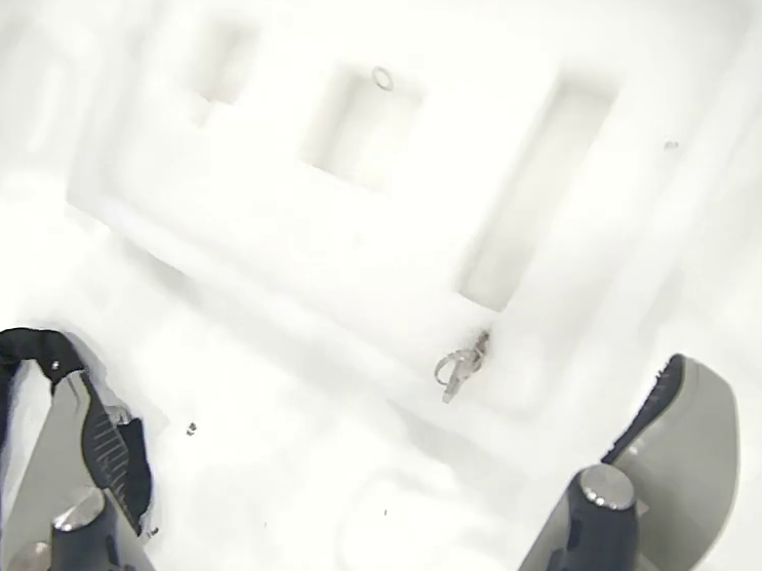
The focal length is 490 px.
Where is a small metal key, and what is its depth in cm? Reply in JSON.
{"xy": [459, 363], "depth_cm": 20.6}
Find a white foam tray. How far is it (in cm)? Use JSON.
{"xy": [641, 30], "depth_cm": 17.5}
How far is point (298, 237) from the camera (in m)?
0.239
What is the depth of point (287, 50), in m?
0.243
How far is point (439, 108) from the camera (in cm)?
21.2
